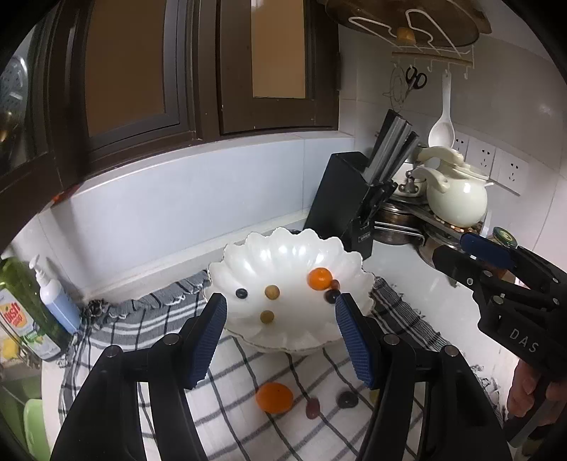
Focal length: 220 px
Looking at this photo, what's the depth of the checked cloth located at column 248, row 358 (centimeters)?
30 centimeters
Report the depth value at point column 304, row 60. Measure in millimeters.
436 millimeters
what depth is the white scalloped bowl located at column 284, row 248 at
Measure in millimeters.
465 millimeters
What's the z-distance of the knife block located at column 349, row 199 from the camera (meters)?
0.39 meters
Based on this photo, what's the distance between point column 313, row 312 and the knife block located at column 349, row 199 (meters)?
0.22 meters
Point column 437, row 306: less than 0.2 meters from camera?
no
